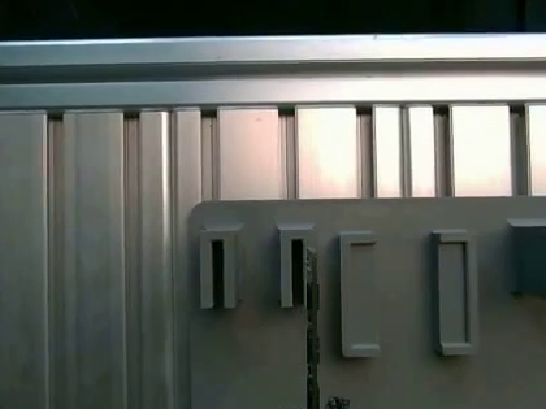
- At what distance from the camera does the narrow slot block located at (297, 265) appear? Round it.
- 24 centimetres
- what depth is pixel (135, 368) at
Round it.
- 26 centimetres
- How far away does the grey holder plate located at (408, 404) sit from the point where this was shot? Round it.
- 25 centimetres
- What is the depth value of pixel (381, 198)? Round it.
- 26 centimetres
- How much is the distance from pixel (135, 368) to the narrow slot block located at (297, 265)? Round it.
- 10 centimetres
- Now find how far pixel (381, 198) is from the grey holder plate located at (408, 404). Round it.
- 10 centimetres
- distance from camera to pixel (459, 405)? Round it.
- 25 centimetres
